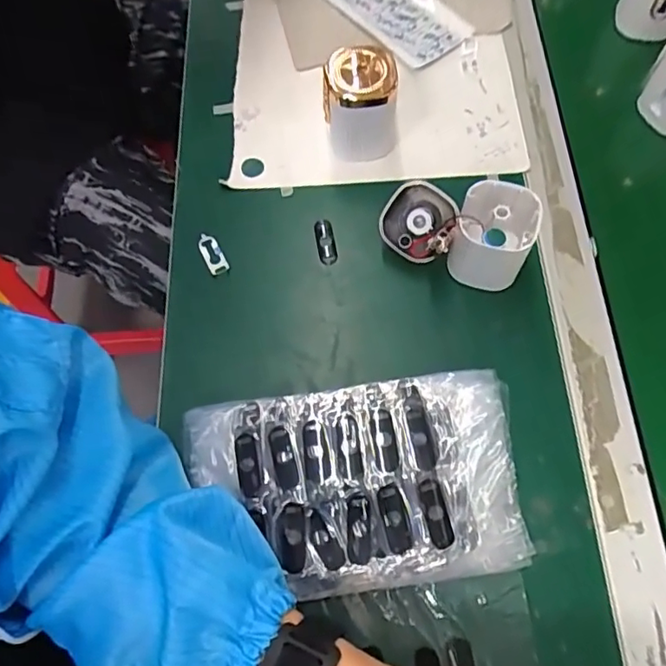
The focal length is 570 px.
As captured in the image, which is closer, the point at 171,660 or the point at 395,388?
the point at 171,660

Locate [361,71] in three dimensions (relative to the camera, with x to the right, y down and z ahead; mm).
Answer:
(22, -205, 450)

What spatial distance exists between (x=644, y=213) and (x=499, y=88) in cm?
20.2

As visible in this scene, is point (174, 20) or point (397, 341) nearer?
point (397, 341)

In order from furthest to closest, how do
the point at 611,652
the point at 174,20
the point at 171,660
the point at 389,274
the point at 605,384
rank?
1. the point at 174,20
2. the point at 389,274
3. the point at 605,384
4. the point at 611,652
5. the point at 171,660

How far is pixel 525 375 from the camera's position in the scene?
16.67 inches

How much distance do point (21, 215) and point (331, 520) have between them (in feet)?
2.299

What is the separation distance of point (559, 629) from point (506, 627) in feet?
0.107

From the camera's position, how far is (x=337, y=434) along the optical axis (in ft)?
1.218

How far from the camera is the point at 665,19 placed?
517mm

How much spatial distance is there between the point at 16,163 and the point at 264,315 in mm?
507

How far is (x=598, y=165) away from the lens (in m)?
0.598

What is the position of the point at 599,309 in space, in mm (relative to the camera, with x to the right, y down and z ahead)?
(202, -18, 435)

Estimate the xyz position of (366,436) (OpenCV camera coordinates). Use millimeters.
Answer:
(22, 67, 371)

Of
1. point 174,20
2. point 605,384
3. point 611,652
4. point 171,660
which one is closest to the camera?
point 171,660

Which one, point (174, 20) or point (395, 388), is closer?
point (395, 388)

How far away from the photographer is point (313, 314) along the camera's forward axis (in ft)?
1.446

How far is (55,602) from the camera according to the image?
302mm

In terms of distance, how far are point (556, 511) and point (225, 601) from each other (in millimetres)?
224

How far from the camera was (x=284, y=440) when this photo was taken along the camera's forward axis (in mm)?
371

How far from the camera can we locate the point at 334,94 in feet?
1.457

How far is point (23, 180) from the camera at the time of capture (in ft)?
2.513

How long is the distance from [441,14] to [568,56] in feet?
0.633
